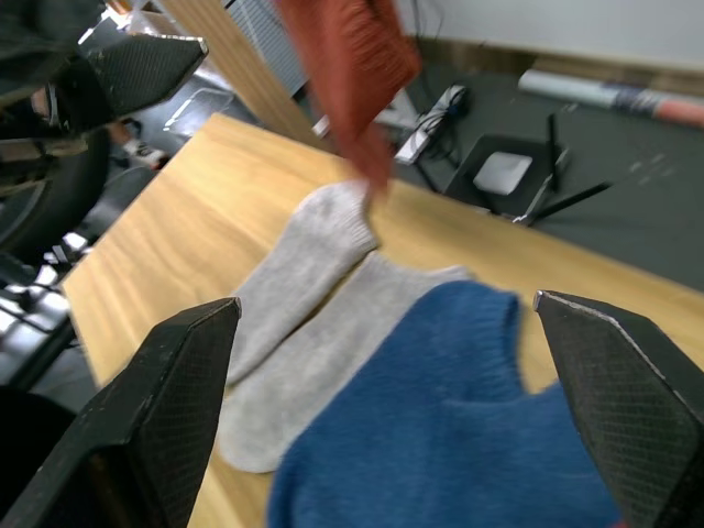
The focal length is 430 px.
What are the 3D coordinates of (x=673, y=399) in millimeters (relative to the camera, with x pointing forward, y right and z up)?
(60, 46, -20)

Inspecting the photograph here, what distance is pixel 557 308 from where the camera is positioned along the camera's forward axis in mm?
95

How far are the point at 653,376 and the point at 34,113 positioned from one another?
0.704 feet

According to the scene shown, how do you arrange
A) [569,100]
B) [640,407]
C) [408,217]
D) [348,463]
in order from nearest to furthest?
[640,407], [348,463], [408,217], [569,100]

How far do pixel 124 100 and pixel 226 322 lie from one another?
0.118 meters

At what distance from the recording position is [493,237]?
0.265 m

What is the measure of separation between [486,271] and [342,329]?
0.326 feet

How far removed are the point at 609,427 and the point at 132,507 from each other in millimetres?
78

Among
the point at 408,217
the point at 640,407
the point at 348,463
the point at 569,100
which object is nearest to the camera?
the point at 640,407

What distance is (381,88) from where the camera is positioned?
22.1cm

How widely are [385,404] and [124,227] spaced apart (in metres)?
0.437

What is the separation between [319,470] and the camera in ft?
0.784

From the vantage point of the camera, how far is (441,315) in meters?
0.250

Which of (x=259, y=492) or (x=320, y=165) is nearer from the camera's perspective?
(x=259, y=492)

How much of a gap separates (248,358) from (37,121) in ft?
0.628

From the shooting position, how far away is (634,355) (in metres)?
0.069

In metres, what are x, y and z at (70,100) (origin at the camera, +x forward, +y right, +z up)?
(0.168, -0.112, 0.064)

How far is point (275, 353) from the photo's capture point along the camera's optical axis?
0.987ft

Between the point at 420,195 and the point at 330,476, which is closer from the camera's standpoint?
the point at 330,476

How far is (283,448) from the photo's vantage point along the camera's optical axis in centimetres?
26.2

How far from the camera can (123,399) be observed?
6.3cm

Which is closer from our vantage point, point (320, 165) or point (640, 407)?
point (640, 407)

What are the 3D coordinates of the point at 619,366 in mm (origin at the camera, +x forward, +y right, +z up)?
(72, 45, -18)
